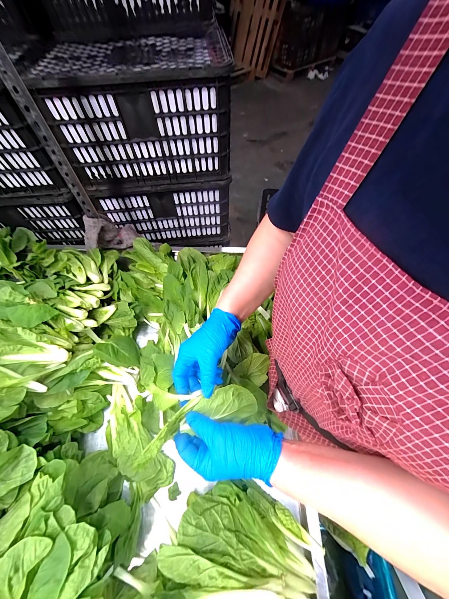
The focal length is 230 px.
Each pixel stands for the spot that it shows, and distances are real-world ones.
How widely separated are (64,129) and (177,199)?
32.6 centimetres

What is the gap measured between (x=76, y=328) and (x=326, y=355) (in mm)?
504

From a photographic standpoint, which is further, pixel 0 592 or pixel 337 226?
pixel 0 592

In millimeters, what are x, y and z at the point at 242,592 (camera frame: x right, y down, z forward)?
(24, 392, 302)

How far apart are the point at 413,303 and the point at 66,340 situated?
1.856 feet

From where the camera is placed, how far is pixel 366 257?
17.6 cm

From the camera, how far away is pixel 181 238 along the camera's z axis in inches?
36.30

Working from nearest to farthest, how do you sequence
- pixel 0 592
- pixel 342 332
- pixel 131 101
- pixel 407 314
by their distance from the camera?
pixel 407 314 < pixel 342 332 < pixel 0 592 < pixel 131 101

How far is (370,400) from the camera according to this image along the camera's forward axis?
183mm

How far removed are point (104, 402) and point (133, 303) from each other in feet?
0.734

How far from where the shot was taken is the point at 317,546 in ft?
1.203

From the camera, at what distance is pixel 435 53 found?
0.146 m

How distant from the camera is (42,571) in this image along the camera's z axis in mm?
273

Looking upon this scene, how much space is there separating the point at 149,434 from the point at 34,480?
0.184 metres

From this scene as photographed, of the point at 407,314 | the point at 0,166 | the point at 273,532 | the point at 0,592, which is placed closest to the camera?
the point at 407,314

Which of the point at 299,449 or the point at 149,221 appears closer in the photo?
the point at 299,449

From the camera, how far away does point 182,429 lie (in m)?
0.320

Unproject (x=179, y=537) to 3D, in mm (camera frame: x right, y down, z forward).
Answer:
(-70, 367, 347)

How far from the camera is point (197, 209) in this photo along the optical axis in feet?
2.683

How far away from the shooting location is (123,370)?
0.507 meters

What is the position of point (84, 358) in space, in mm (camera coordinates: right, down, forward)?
(-293, 124, 472)

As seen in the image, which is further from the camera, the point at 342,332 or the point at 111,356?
the point at 111,356

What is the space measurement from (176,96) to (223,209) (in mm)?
348
